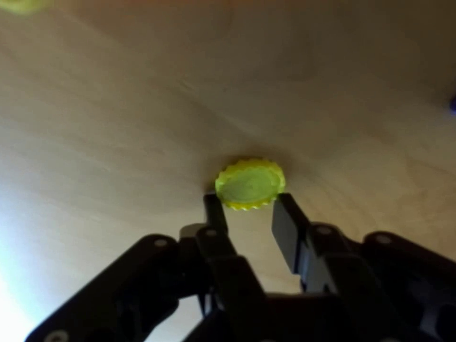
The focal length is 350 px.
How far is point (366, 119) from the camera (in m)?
0.138
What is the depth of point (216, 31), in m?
0.106
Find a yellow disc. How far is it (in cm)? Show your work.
Pixel: (251, 182)
Opposite edges: (214, 184), (285, 184)
Apparent size = 285 − 214 = 71 px
Actual size ≈ 3.3 cm
Depth = focal length × actual size / apparent size = 350 × 3.3 / 71 = 16.3 cm
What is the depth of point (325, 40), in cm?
11.1
